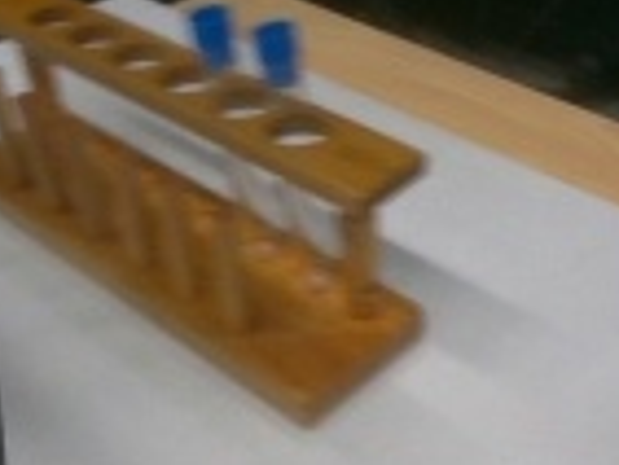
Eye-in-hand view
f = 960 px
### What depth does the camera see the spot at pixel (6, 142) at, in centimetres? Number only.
44

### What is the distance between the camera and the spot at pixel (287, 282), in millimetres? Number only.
385

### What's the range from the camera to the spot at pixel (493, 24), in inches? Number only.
67

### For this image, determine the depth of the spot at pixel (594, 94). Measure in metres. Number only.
1.74

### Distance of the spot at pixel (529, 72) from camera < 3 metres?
Yep.

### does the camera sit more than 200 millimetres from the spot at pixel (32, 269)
Yep.

